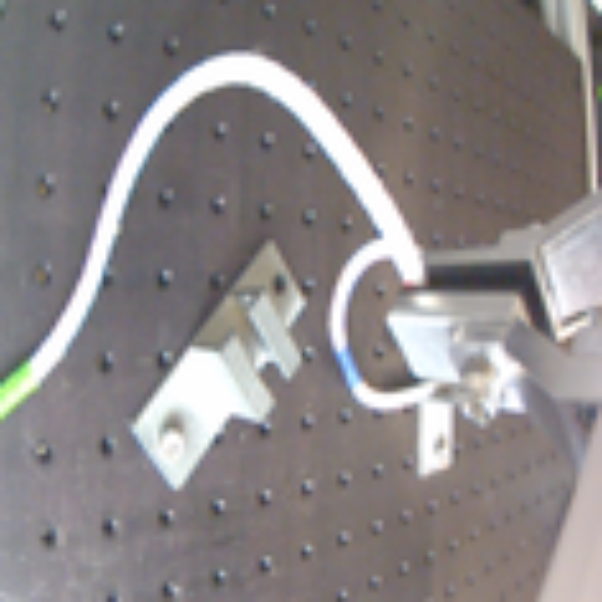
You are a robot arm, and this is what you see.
> How far into the scene is the spot at (x=283, y=446), counting from the camera?
9.8 inches.
> Could you work out the distance between the spot at (x=385, y=451) and the spot at (x=104, y=43)?
8.2 inches.
> Is the spot at (x=507, y=446) farther from the camera than the spot at (x=104, y=43), or is it the other way around?
The spot at (x=507, y=446).
> Estimate the distance from the camera to the spot at (x=385, y=451).
11.4 inches.
> Which is the more faraway one, the spot at (x=17, y=364) or the spot at (x=232, y=308)?
The spot at (x=232, y=308).
